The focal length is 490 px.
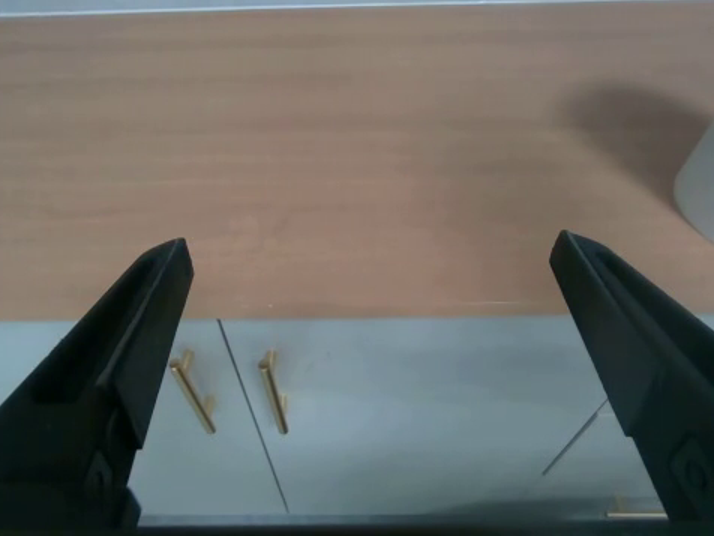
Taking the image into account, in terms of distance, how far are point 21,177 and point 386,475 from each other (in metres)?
0.679

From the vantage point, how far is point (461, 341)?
1.471ft

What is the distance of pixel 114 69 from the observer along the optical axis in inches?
25.46

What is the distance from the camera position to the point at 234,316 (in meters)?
0.380

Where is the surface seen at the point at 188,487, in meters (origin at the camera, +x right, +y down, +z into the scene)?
(-0.325, 0.424, 0.914)

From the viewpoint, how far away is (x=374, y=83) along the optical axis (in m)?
0.628

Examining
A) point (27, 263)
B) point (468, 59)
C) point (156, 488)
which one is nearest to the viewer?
point (27, 263)

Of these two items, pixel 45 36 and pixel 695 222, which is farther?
pixel 45 36

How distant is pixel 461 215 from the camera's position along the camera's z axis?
0.455 meters

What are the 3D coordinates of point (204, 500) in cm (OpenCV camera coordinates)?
(-32.8, 50.3, 102.4)

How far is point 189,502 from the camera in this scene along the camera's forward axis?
1.041 meters

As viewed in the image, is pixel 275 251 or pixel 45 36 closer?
pixel 275 251

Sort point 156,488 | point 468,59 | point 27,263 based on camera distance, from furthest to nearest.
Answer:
point 156,488, point 468,59, point 27,263

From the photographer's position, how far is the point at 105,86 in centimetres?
61.7

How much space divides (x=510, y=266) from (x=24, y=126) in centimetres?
56.4

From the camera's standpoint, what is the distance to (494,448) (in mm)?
710

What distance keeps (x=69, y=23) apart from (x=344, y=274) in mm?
701

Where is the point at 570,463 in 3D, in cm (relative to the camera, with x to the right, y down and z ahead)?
(33.9, 30.9, 76.8)

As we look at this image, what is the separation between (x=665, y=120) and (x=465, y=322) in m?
0.387

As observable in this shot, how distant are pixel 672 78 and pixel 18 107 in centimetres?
84.7

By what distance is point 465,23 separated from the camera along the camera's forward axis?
2.542ft

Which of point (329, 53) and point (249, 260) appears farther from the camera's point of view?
point (329, 53)

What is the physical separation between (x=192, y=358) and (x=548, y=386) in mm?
382
